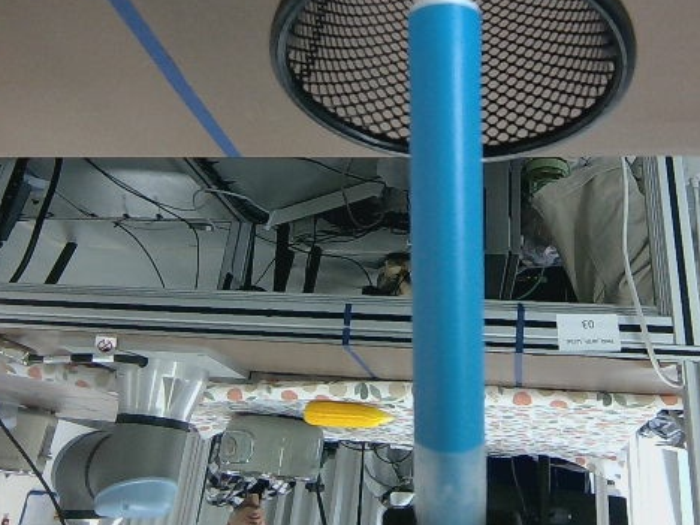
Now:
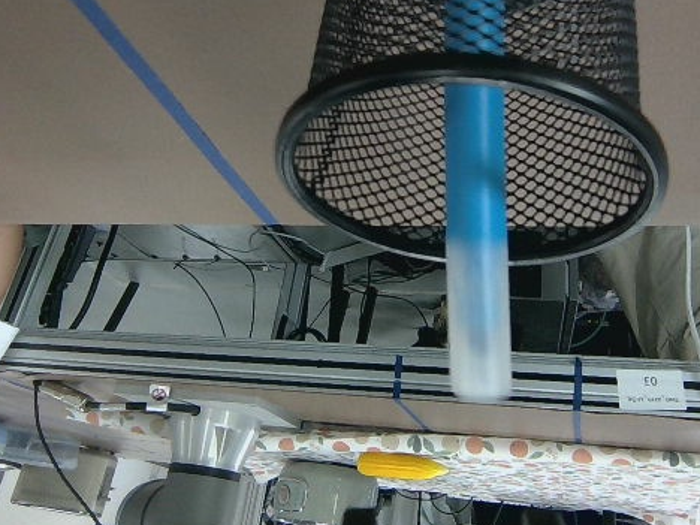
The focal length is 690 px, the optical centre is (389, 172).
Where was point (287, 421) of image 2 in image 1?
[236, 371]
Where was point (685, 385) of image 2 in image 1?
[620, 327]
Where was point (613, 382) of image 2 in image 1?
[553, 325]
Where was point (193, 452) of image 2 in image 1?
[141, 403]
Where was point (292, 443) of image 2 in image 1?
[240, 393]
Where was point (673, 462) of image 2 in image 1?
[606, 403]
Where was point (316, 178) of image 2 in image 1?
[304, 72]
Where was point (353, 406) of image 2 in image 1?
[302, 354]
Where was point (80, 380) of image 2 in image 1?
[22, 333]
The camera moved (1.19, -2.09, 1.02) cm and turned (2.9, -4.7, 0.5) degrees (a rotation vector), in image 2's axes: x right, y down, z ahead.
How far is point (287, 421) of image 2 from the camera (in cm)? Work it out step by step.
Same point in image 1: (236, 371)
Lens distortion: small
Without the rotation = (236, 371) rotated by (-2.9, 4.7, -0.5) degrees = (294, 407)
Parallax in y = 407 - 421 = -14 px
Pixels from centre = 407 - 172 = 235 px
Depth = (focal length * move down - pixels from centre * move ahead) / parallax = (690 * (-2.09) - 235 * 1.02) / (-14) = (-1442.1 - 239.7) / (-14) = -1681.8 / (-14) = 120.1 cm
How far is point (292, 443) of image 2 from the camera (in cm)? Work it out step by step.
Same point in image 1: (240, 393)
Lens distortion: small
Without the rotation = (240, 393) rotated by (-2.9, 4.7, -0.5) degrees = (298, 430)
Parallax in y = 430 - 443 = -13 px
Pixels from centre = 430 - 172 = 258 px
Depth = (focal length * move down - pixels from centre * move ahead) / parallax = (690 * (-2.09) - 258 * 1.02) / (-13) = (-1442.1 - 263.16) / (-13) = -1705.26 / (-13) = 131.2 cm
